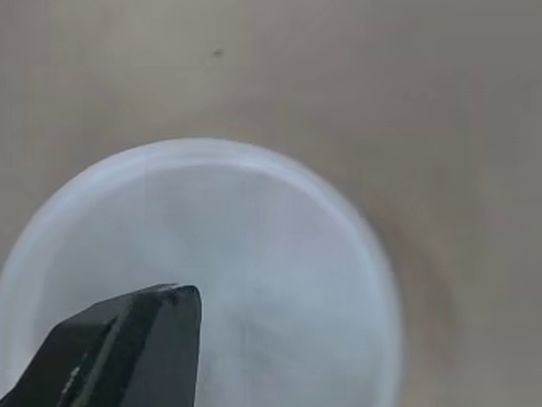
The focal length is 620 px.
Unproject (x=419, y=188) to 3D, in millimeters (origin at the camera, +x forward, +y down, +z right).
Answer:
(104, -2, 25)

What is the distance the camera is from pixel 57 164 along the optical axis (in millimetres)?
116

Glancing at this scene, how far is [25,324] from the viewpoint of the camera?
10.8 cm

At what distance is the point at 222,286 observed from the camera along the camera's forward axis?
0.344 feet

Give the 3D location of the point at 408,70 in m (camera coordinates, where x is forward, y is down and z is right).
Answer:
(0.109, -0.023, 0.024)

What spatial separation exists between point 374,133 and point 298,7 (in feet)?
0.092

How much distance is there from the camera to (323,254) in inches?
4.02

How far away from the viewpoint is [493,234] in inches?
3.96

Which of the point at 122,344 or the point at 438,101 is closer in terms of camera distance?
the point at 122,344

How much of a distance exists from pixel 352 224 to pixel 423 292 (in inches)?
0.64

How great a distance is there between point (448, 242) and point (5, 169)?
0.079m

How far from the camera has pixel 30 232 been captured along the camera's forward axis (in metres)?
0.112

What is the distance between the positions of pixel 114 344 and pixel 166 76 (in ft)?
0.195

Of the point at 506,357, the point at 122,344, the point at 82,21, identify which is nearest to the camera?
the point at 122,344

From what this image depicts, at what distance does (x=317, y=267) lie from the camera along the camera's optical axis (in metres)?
0.102

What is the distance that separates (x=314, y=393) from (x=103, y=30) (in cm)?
7.6

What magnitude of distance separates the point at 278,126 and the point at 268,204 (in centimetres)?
1.5

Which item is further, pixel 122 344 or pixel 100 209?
pixel 100 209

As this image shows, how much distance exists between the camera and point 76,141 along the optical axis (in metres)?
0.116

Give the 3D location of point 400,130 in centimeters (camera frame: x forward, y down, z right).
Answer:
(10.7, -1.3, 2.3)

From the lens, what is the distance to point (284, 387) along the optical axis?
0.101m

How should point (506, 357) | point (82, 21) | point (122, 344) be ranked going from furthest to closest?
point (82, 21) > point (506, 357) > point (122, 344)
